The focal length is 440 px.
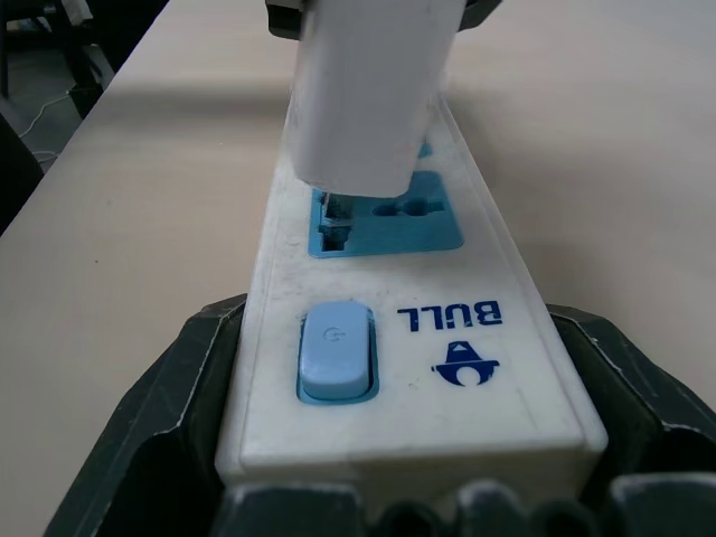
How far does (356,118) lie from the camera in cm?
7.0

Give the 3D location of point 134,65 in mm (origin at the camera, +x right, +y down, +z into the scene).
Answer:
(-150, -138, 300)

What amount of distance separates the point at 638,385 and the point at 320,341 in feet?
0.154

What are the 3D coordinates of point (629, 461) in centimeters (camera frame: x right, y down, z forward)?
(3.8, 2.7, 6.1)

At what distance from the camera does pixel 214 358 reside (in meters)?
0.068

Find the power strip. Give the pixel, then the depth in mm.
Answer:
[387, 292], 81 mm

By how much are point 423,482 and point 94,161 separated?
209 millimetres

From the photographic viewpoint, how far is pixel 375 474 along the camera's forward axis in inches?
2.39

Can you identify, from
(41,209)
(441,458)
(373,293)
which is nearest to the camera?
(441,458)

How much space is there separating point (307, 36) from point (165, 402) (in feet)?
0.190

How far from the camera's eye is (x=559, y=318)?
0.080 metres

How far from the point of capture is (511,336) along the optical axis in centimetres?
7.2

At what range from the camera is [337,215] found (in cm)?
9.8

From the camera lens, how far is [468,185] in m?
0.108

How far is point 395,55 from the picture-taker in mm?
64

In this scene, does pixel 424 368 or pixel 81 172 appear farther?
pixel 81 172

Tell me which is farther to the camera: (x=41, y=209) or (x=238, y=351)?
(x=41, y=209)

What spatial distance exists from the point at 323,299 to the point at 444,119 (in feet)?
0.282
